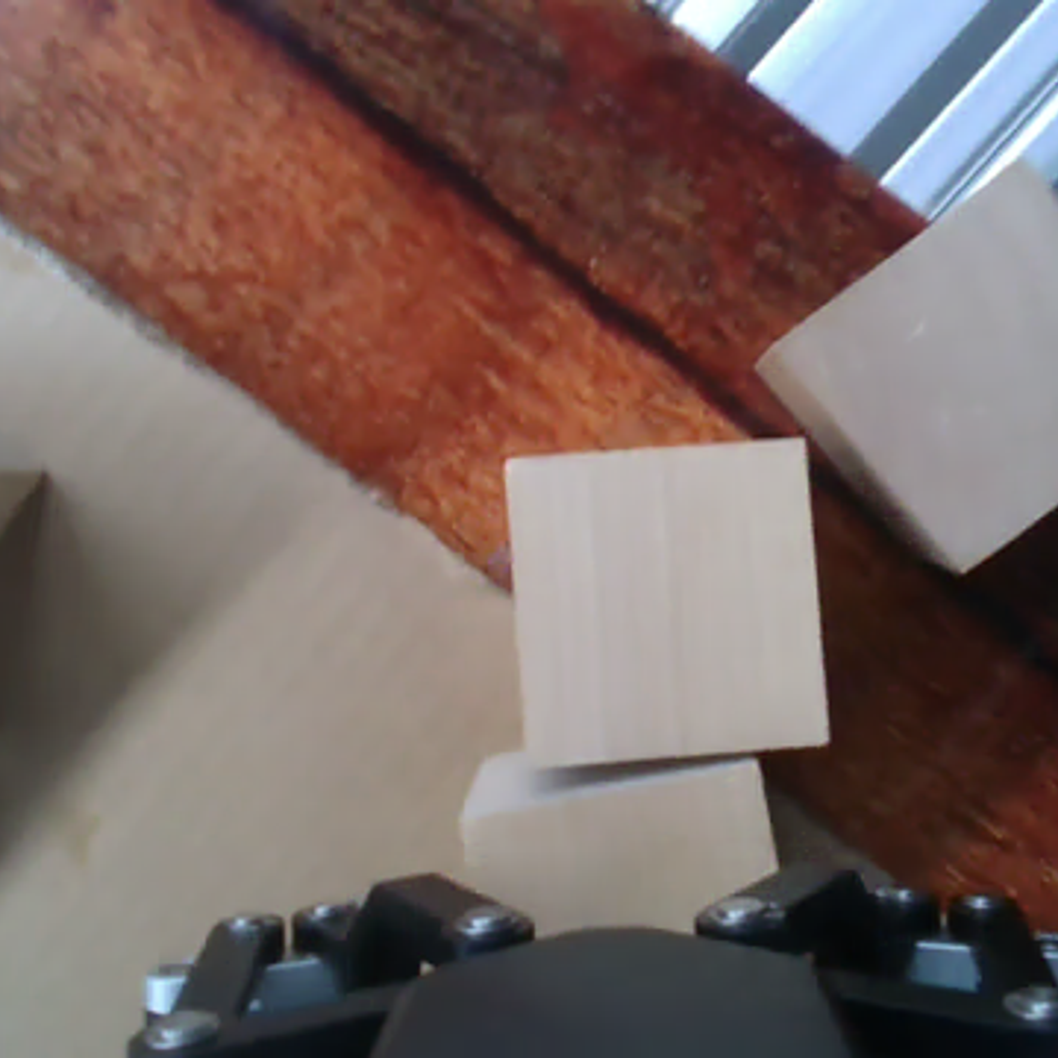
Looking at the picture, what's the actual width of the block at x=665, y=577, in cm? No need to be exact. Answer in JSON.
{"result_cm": 6}
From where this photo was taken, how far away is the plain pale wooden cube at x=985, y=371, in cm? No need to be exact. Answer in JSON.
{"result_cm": 25}
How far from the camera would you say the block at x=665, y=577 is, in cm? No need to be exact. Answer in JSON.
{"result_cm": 26}
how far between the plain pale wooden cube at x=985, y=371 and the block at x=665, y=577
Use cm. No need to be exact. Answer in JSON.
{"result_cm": 7}
